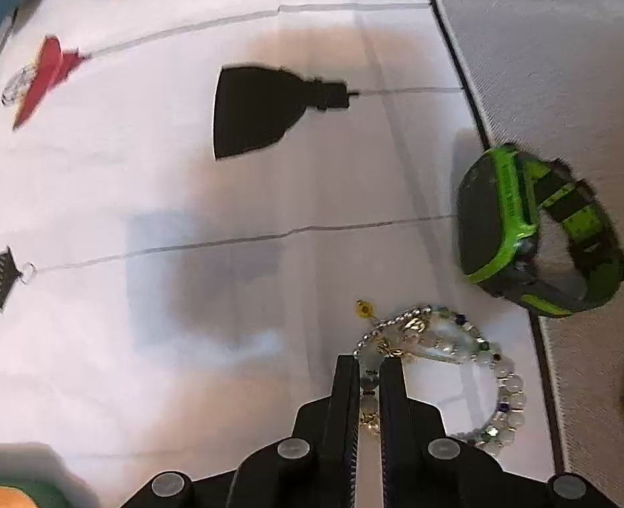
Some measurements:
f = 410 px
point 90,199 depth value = 16.9 cm.
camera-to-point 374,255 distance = 15.1 cm.
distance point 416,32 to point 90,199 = 18.3 cm.
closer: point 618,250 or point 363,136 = Point 618,250.
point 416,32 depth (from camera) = 19.0 cm.
